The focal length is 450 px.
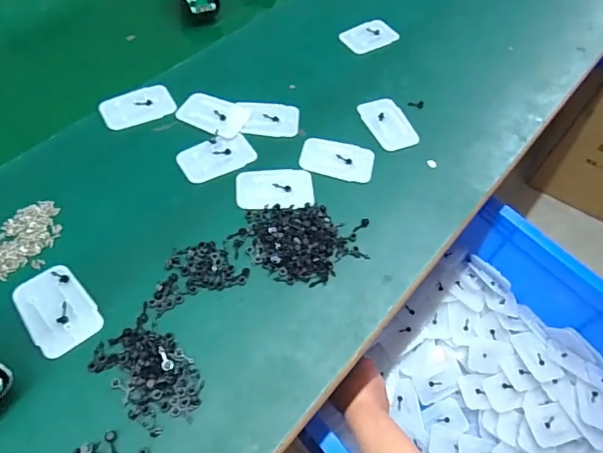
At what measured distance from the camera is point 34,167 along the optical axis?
41.5cm

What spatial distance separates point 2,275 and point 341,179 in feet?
0.97

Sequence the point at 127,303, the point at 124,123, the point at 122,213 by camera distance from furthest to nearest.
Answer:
the point at 124,123
the point at 122,213
the point at 127,303

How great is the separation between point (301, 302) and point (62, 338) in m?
0.18

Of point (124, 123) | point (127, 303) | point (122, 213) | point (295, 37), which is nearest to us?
point (127, 303)

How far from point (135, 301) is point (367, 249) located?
7.74 inches

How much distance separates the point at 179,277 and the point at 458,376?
1.396ft

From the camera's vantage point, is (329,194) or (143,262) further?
(329,194)

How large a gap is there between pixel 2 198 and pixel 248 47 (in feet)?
1.03

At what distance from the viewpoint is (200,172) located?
0.43m

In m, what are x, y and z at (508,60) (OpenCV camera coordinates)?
(0.259, -0.208, 0.568)

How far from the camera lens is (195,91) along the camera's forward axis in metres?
0.49

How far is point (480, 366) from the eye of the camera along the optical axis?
0.61 meters

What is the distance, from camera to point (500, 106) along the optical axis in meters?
0.51

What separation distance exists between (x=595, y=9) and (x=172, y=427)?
73.3 cm

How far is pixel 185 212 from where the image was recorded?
15.90 inches

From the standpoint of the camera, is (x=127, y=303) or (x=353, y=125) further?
(x=353, y=125)

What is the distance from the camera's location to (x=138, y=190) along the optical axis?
41.3 centimetres

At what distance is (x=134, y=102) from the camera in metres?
0.46

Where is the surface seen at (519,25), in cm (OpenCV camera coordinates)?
(29.6, -27.3, 61.4)

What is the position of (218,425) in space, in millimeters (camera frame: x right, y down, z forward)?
(-58, 138, 314)

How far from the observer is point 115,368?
1.062 ft

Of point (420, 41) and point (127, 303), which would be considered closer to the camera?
point (127, 303)
